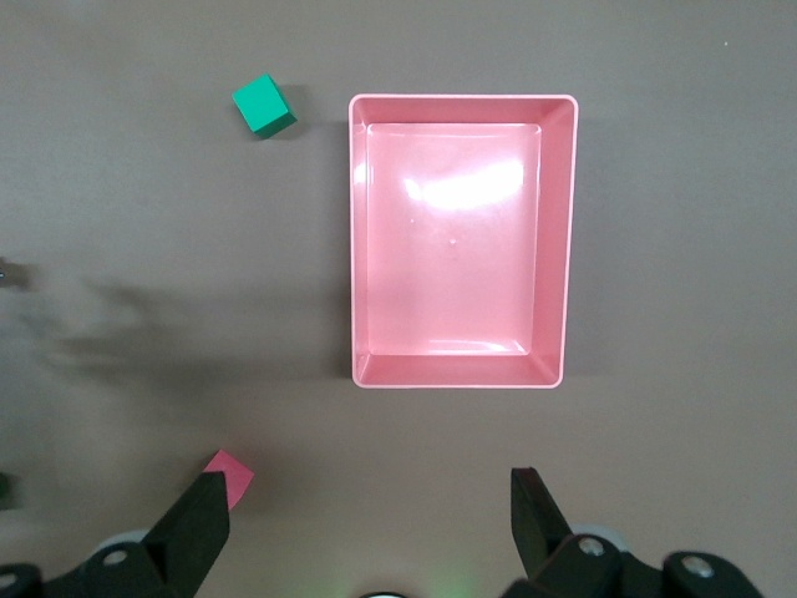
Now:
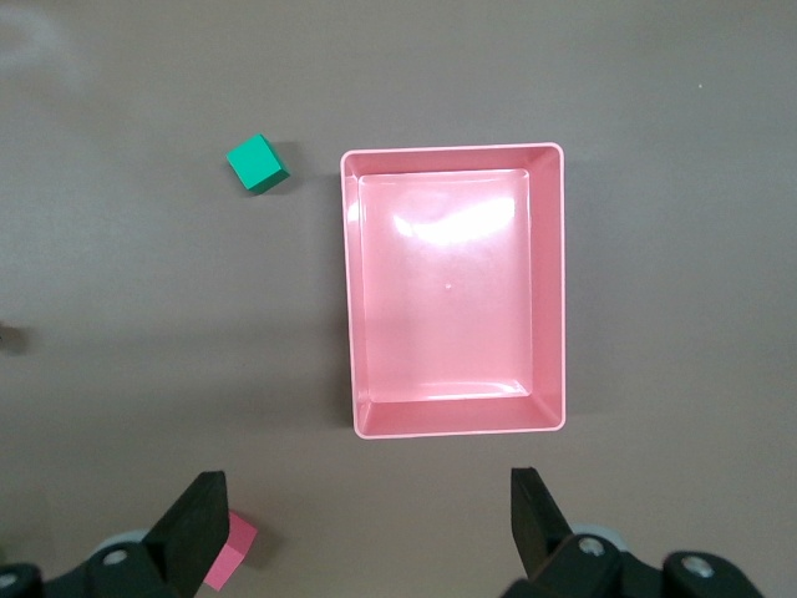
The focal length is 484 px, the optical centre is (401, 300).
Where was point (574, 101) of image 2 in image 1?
[593, 55]
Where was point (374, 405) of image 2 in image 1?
[373, 357]
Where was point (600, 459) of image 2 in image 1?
[594, 420]
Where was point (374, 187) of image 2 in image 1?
[382, 136]
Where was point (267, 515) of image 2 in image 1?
[264, 459]
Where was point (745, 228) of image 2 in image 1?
[758, 196]
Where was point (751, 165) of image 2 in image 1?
[771, 130]
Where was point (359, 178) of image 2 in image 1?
[367, 126]
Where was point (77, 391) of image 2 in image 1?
[80, 331]
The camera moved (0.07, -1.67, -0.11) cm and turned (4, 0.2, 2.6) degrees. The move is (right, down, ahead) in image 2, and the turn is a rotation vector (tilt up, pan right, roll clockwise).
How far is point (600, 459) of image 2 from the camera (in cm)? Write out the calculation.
Match in image 1: (594, 420)
Lens distortion: small
Corrected for the turn = (594, 420) rotated by (-4, -0.2, -2.6) degrees = (602, 447)
Shift in y = 447 - 459 = -12 px
Pixels from centre = 447 - 300 = 147 px
Depth = (focal length * move down - pixels from centre * move ahead) / shift = (484 * (-1.67) - 147 * (-0.11)) / (-12) = (-808.28 - (-16.17)) / (-12) = -792.11 / (-12) = 66.0 cm
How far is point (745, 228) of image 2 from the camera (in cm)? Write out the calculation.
Match in image 1: (758, 196)
Lens distortion: small
Corrected for the turn = (758, 196) rotated by (-4, -0.2, -2.6) degrees = (746, 215)
Shift in y = 215 - 228 = -13 px
Pixels from centre = 215 - 300 = -85 px
Depth = (focal length * move down - pixels from centre * move ahead) / shift = (484 * (-1.67) - (-85) * (-0.11)) / (-13) = (-808.28 - 9.35) / (-13) = -817.63 / (-13) = 62.9 cm
